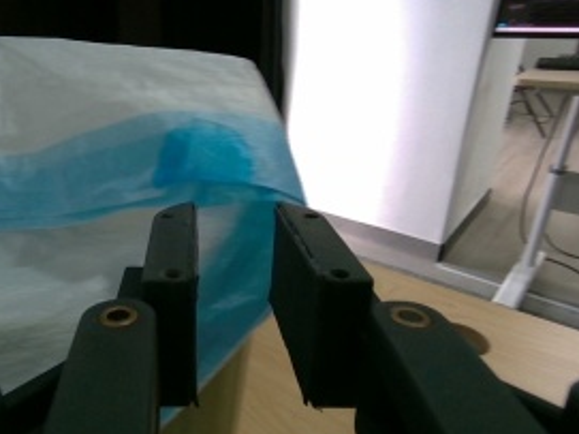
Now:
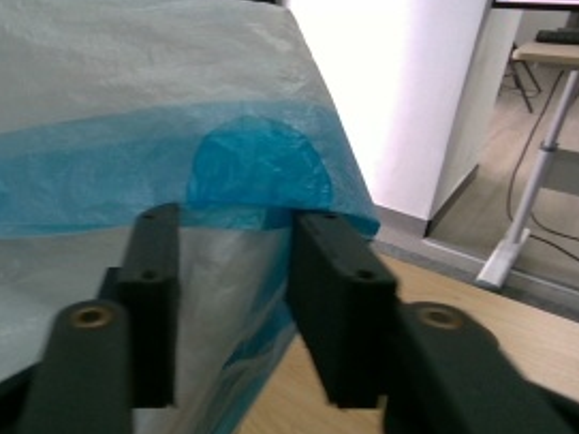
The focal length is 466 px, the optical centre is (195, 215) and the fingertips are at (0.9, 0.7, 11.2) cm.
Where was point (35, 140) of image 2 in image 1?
[71, 150]
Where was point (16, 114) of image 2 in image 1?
[56, 131]
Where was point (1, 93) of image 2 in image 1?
[44, 115]
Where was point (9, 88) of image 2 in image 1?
[51, 112]
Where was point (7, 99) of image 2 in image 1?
[49, 120]
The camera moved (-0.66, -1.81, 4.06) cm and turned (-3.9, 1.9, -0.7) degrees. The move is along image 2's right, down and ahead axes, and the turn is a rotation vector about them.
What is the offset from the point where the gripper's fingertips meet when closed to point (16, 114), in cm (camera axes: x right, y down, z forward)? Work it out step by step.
In image 1: (56, 131)
Lens distortion: small
With the camera's turn undone = (56, 131) rotated by (3.9, -1.9, 0.7) degrees = (38, 95)
Disparity in x = 38 - 16 = 22 px
Pixels from centre = 38 - 195 = -157 px
Depth = (focal length · move right - pixels from centre · move ahead) / disparity = (466 · (-0.66) - (-157) · 4.06) / 22 = (-307.56 - (-637.42)) / 22 = 329.86 / 22 = 15.0 cm
Right of the camera = (x - centre x) · depth / focal length = (16 - 195) · 15.0 / 466 = -5.8 cm
Down from the camera = (y - centre y) · depth / focal length = (114 - 215) · 15.0 / 466 = -3.3 cm
From the fingertips = (right, down, depth) - fingertips = (-5.8, -3.3, 15.0) - (0.9, 0.7, 11.2) = (-6.7, -4.0, 3.8) cm
Would closing now pinch that exact spot? no
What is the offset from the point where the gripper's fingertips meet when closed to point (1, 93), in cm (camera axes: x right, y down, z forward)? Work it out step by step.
In image 1: (44, 115)
Lens distortion: small
With the camera's turn undone = (44, 115) rotated by (3.9, -1.9, 0.7) degrees = (25, 78)
Disparity in x = 25 - 1 = 24 px
Pixels from centre = 25 - 195 = -170 px
Depth = (focal length · move right - pixels from centre · move ahead) / disparity = (466 · (-0.66) - (-170) · 4.06) / 24 = (-307.56 - (-690.2)) / 24 = 382.64 / 24 = 15.9 cm
Right of the camera = (x - centre x) · depth / focal length = (1 - 195) · 15.9 / 466 = -6.6 cm
Down from the camera = (y - centre y) · depth / focal length = (93 - 215) · 15.9 / 466 = -4.2 cm
From the fingertips = (right, down, depth) - fingertips = (-6.6, -4.2, 15.9) - (0.9, 0.7, 11.2) = (-7.5, -4.9, 4.7) cm
Would closing now pinch that exact spot? no
